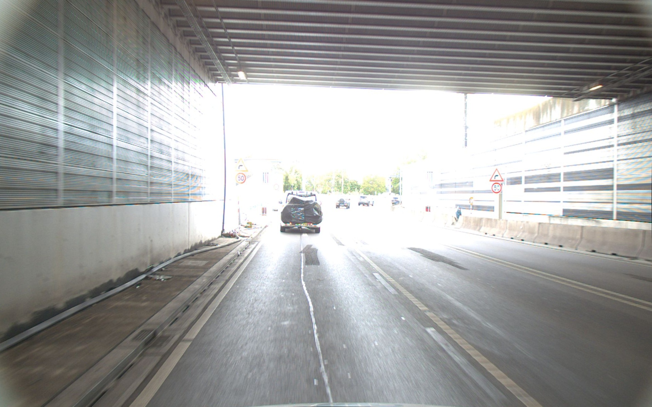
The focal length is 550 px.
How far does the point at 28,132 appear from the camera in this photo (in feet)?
19.5

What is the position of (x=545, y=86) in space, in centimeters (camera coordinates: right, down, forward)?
(747, -378, 1911)

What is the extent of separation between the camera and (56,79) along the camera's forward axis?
21.7 ft

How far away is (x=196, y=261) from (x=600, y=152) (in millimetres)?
16001

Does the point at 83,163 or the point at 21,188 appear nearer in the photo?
the point at 21,188

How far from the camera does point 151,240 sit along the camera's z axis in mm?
10890

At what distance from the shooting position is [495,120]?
32.5 metres

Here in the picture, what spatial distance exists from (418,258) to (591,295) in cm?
604

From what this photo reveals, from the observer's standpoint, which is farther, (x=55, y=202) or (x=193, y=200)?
(x=193, y=200)

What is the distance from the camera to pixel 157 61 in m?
11.3

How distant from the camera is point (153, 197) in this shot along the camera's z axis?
36.1 ft

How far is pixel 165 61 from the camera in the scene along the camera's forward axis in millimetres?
11983

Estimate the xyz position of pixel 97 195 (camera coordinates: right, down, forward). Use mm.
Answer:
(-3418, -59, 8022)

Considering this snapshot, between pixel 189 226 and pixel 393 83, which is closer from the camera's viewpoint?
pixel 189 226

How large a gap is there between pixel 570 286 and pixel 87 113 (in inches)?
336

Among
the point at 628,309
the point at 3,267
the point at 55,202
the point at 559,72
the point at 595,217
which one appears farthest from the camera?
the point at 595,217

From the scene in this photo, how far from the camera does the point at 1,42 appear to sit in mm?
5424

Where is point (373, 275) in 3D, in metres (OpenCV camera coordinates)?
(0.87, 1.48, 11.33)

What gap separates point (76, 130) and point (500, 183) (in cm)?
2576

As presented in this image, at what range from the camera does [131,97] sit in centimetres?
956

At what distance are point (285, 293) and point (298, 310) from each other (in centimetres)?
143

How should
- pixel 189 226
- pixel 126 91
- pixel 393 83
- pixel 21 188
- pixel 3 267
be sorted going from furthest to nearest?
pixel 393 83 > pixel 189 226 > pixel 126 91 > pixel 21 188 > pixel 3 267

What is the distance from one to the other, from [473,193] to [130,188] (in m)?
29.5
